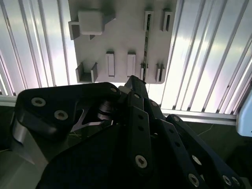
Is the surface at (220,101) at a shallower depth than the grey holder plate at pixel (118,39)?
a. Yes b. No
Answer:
b
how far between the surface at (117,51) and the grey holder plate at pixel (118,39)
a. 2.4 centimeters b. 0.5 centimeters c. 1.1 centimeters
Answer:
a
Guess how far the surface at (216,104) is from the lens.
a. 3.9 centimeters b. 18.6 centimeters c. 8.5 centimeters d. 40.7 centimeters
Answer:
d
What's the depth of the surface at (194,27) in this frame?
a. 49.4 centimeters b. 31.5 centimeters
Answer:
b
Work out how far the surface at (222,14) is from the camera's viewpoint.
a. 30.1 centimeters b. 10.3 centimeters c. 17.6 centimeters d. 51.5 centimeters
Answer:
a
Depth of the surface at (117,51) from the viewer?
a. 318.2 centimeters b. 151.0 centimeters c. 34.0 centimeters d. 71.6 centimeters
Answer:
c
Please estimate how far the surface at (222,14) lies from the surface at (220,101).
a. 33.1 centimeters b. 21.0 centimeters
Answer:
b
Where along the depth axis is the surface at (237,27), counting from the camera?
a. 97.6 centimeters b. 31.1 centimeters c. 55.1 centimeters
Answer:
b
